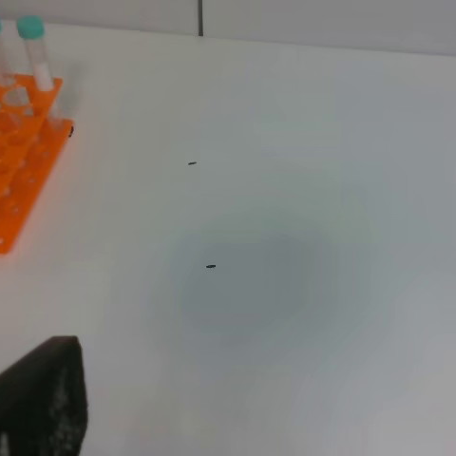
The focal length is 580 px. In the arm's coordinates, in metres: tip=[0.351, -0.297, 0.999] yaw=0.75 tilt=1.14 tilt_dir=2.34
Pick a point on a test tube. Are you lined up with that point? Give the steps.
Test tube: pixel (29, 26)
Where the gripper would land, going straight down: below the image
Offset right in the image ≈ -0.184 m
Offset up in the image ≈ 0.385 m
Image right, in the arm's axes = (cos(yaw), sin(yaw)) = (cos(0.75), sin(0.75)) = (0.732, 0.682)
Image up, in the arm's axes = (-sin(yaw), cos(yaw)) = (-0.682, 0.732)
Move = offset right × image right + offset up × image up = -0.184 × (0.732, 0.682) + 0.385 × (-0.682, 0.732) = (-0.397, 0.156) m
Target = tip + move = (0.351, -0.297) + (-0.397, 0.156) = (-0.046, -0.141) m
Length of the move = √((-0.397)² + 0.156²) = 0.427 m
Lined up (within 0.02 m)? 0.427 ≥ 0.02, so no
